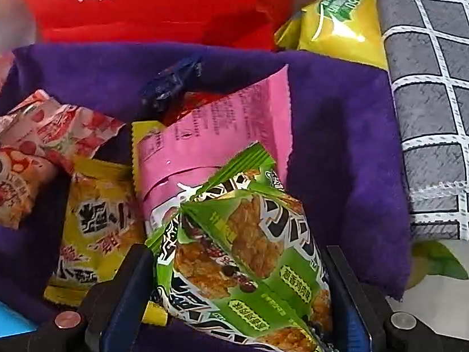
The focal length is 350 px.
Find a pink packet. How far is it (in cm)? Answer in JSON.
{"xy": [177, 157], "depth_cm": 14.7}
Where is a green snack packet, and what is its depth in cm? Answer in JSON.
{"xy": [239, 269], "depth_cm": 8.7}
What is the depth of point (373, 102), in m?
0.197
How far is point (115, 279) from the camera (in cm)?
9.2
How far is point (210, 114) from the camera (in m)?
0.161
